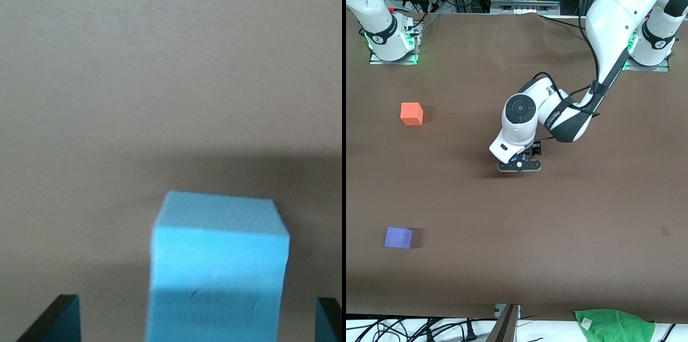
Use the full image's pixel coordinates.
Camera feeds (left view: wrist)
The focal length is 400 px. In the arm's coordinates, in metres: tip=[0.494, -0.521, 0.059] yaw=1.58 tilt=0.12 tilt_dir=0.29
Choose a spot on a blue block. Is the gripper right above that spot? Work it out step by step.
Blue block: at (216, 279)
Where the gripper would land: (199, 304)
Gap right in the picture ≈ 0.007 m
Gap up in the picture ≈ 0.015 m
Picture right, in the arm's axes = (cos(yaw), sin(yaw)) = (cos(1.58), sin(1.58)) = (-0.009, 1.000)
Picture up, in the arm's axes = (-sin(yaw), cos(yaw)) = (-1.000, -0.009)
Move = gap right × picture right + gap up × picture up = 0.007 × (-0.009, 1.000) + 0.015 × (-1.000, -0.009) = (-0.015, 0.007) m
New position = tip + move = (0.494, -0.521) + (-0.015, 0.007) = (0.479, -0.514) m
Distance to move = √((-0.015)² + 0.007²) = 0.017 m
Lined up (within 0.02 m)? 0.017 < 0.02, so yes
